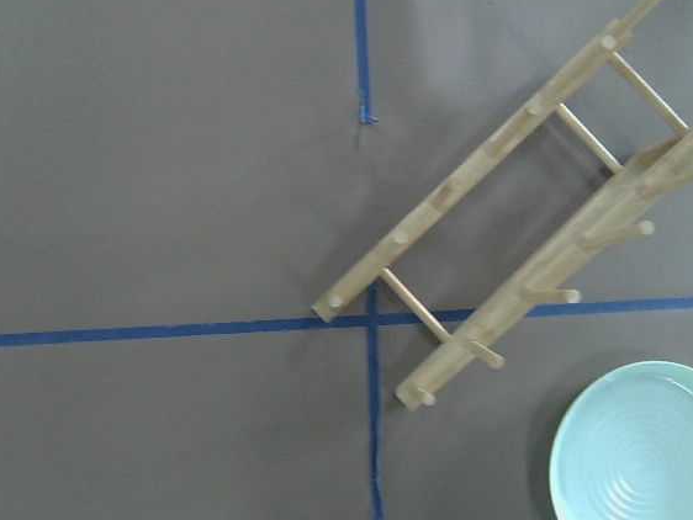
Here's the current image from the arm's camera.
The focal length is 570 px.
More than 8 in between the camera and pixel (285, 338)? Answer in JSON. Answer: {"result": true}
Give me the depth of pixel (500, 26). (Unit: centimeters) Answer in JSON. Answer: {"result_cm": 52.6}
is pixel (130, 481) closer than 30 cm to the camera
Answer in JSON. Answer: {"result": false}
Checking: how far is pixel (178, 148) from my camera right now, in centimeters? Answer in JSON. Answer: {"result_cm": 49.0}
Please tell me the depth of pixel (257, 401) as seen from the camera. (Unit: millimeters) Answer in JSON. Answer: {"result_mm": 473}
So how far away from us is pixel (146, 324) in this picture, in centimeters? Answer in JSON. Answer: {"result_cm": 47.3}
